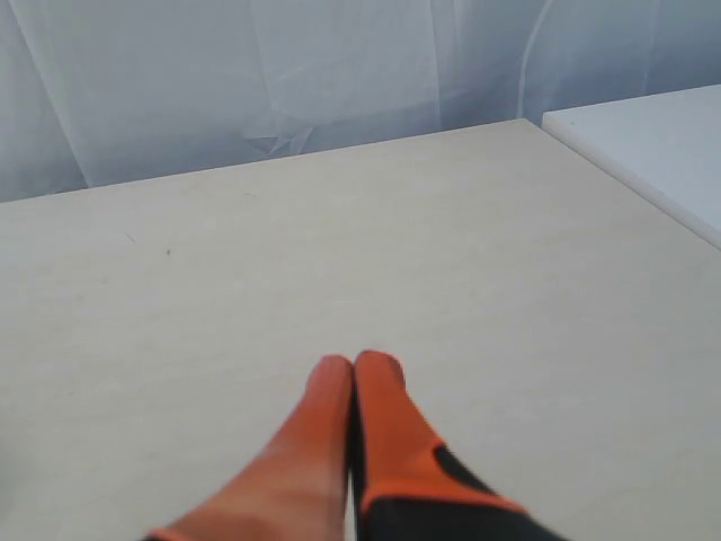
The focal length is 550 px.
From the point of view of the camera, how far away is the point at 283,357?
389mm

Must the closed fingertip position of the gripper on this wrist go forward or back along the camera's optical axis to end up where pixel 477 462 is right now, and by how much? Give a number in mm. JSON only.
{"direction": "forward", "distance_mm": 188}

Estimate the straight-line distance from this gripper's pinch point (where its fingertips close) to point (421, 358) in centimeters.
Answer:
26.5

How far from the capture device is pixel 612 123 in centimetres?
66.6

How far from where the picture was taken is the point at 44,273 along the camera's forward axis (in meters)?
0.512

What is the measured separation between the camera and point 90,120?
0.673 meters

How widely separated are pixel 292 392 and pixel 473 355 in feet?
0.406

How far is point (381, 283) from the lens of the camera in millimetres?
453

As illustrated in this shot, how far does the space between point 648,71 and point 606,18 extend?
0.353 feet

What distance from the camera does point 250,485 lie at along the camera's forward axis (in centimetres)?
7.0

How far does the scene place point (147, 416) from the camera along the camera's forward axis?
35.6 centimetres

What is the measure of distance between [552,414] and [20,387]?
1.160ft

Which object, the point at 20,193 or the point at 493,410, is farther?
the point at 20,193

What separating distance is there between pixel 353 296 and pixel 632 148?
1.223 ft

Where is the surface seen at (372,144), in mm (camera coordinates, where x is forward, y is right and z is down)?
(699, 17, -128)

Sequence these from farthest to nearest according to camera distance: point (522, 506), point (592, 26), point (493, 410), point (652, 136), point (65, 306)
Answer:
point (592, 26) > point (652, 136) > point (65, 306) > point (493, 410) > point (522, 506)

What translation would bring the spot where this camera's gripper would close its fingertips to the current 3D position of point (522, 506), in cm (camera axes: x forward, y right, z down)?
(16.5, 8.4, 10.1)

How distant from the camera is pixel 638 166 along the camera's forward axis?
1.870ft

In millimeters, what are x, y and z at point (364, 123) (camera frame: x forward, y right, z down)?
(738, 8, -163)

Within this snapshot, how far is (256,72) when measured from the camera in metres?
0.678

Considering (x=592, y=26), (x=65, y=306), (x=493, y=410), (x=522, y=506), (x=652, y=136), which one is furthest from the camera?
(x=592, y=26)

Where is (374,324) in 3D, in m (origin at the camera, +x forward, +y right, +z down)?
(0.412, 0.012, 0.058)

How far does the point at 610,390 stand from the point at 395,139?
440 mm

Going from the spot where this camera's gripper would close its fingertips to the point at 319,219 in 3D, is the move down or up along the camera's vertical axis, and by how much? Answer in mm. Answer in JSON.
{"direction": "up", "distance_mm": 59}

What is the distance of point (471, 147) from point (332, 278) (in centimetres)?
29.5

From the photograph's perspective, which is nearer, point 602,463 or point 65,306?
point 602,463

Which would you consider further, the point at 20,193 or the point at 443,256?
the point at 20,193
